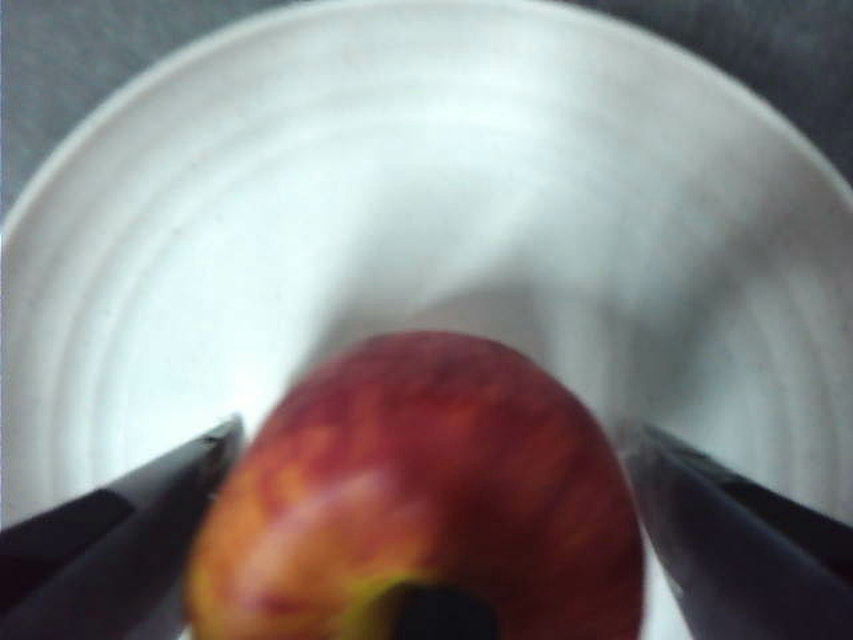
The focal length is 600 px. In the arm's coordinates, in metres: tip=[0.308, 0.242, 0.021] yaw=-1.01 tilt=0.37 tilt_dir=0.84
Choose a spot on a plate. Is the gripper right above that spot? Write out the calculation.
Plate: at (525, 174)
Going straight down, the gripper lands at: (436, 434)
Gap right in the image ≈ 0.019 m
Gap up in the image ≈ 0.058 m
Image right, in the arm's axes = (cos(yaw), sin(yaw)) = (cos(-1.01), sin(-1.01)) = (0.532, -0.847)
Image up, in the arm's axes = (-sin(yaw), cos(yaw)) = (0.847, 0.532)
Move = gap right × image right + gap up × image up = 0.019 × (0.532, -0.847) + 0.058 × (0.847, 0.532) = (0.059, 0.015) m
Goal = tip + move = (0.308, 0.242) + (0.059, 0.015) = (0.367, 0.257) m
Length of the move = √(0.059² + 0.015²) = 0.061 m
Lined up (within 0.02 m)? 0.061 ≥ 0.02, so no
